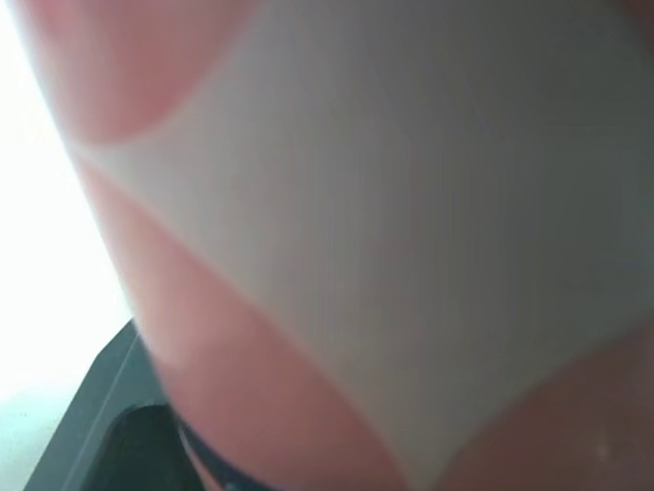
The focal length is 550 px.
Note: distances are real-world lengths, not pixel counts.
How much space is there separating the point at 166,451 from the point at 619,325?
54 mm

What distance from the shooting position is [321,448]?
0.204 ft

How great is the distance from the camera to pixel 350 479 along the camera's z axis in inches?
2.49

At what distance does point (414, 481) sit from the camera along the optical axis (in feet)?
0.201

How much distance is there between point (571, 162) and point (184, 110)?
33 mm

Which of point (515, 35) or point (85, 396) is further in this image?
point (85, 396)

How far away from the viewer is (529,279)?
0.047 m

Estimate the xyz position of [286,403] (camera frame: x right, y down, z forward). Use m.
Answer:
(-0.004, 0.017, 0.061)

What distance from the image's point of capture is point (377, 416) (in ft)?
0.190

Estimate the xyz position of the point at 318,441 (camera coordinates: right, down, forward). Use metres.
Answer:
(-0.001, 0.022, 0.062)

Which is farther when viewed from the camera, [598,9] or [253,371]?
[253,371]

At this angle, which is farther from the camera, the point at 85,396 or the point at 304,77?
the point at 85,396

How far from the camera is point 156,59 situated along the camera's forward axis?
1.82 inches

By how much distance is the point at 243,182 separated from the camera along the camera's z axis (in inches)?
1.92

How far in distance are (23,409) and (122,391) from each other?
0.067 meters

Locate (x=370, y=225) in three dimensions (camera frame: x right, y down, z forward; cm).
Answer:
(0.4, -0.2, 4.7)

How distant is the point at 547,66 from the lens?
3.9 cm

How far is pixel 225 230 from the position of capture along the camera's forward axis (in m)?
0.052

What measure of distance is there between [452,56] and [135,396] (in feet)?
0.174

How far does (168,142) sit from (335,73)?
0.058 ft
